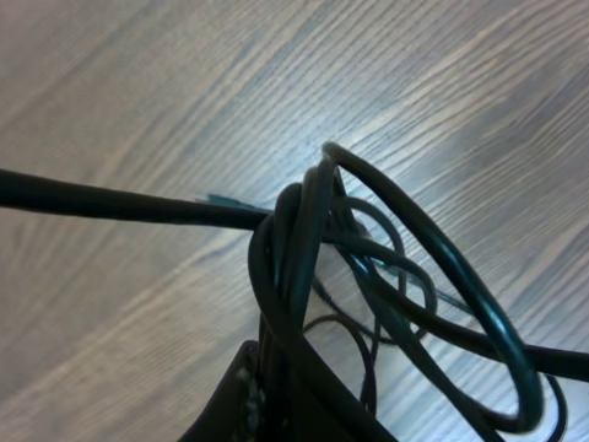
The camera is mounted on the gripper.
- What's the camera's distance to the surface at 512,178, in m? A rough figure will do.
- 0.32 metres
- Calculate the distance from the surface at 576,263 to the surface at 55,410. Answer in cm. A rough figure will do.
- 44 centimetres
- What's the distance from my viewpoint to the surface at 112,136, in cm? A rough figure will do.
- 35 centimetres
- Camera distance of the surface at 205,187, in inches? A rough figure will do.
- 13 inches
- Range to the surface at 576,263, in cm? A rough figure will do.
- 31 centimetres
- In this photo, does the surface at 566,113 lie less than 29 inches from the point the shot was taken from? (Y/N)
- Y
